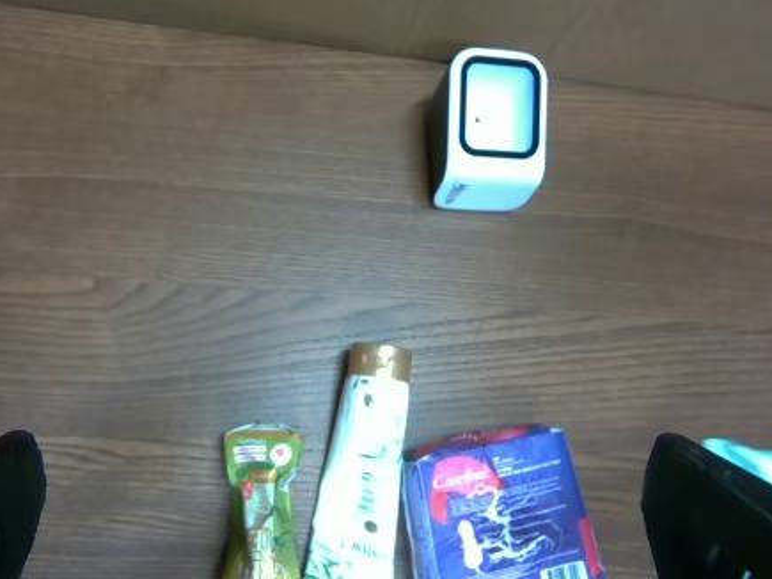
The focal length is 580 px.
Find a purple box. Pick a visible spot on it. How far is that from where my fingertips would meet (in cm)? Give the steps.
Where the fingertips would meet: pixel (330, 465), depth: about 9.5 cm
Purple box: pixel (501, 526), depth: about 39.7 cm
Ahead = object depth - fingertip depth = 39.7 - 9.5 = 30.2 cm
Right of the fingertips: about 11.5 cm
Down from the fingertips: about 15.0 cm
Distance = sqrt(ahead^2 + right^2 + down^2) = sqrt(30.2^2 + 11.5^2 + 15.0^2) = 35.6 cm
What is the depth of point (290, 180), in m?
0.520
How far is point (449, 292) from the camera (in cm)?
51.1
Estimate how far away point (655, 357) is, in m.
0.525
